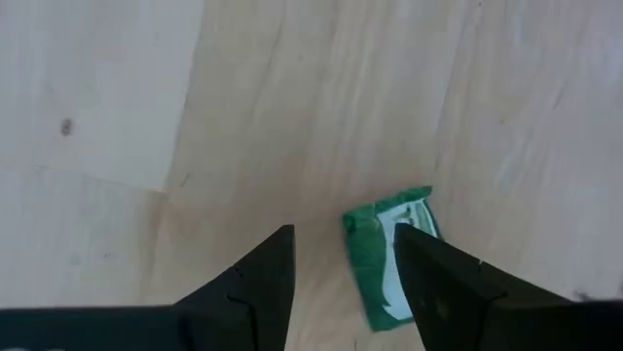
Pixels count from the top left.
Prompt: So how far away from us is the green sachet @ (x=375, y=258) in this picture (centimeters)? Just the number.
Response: 11.0

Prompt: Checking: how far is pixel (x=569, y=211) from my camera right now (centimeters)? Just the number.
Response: 12.8

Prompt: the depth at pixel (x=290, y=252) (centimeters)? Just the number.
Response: 9.0

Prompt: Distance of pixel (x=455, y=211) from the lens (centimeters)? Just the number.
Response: 12.3

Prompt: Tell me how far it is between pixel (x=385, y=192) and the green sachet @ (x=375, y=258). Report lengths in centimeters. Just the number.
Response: 2.6

